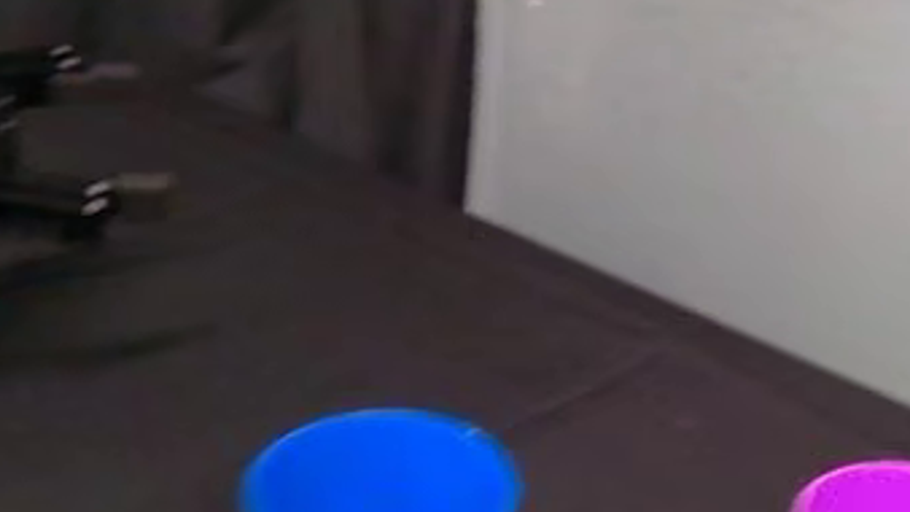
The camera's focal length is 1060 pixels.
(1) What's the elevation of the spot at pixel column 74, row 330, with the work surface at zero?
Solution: Around 0 mm
